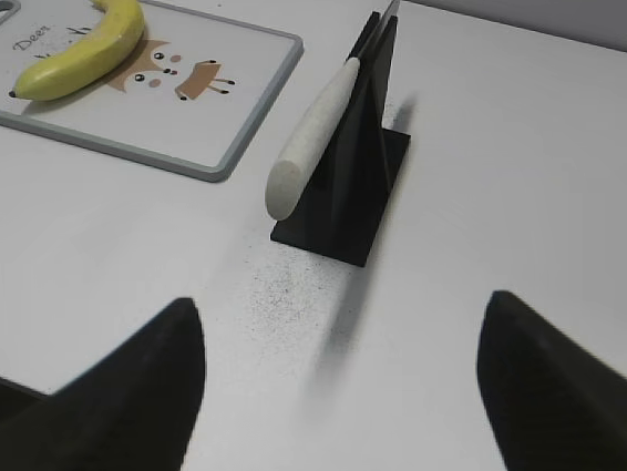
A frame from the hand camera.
Planning a pinch grasp on the handle located at (317, 141): how wide is it? Round it. Tell me briefly.

2 cm

The handle located at (317, 141) is how far from the camera? Round it. Answer in a sentence.

That's 29 cm.

